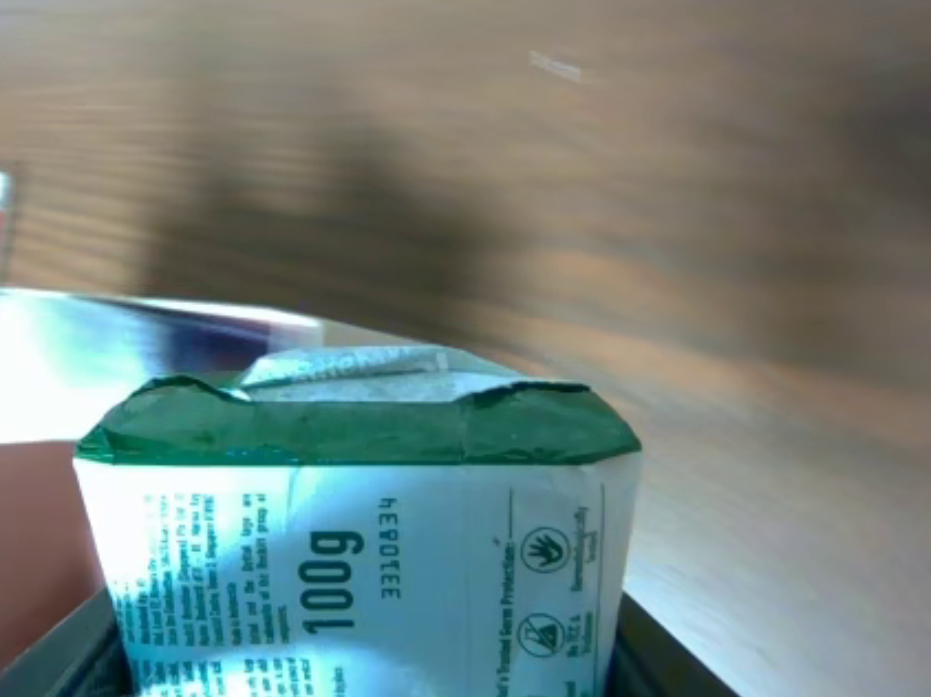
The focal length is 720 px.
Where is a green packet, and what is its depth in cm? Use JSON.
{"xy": [360, 501], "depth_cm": 6.5}
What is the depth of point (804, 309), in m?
0.207
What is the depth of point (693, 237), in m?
0.224
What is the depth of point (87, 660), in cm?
6.8
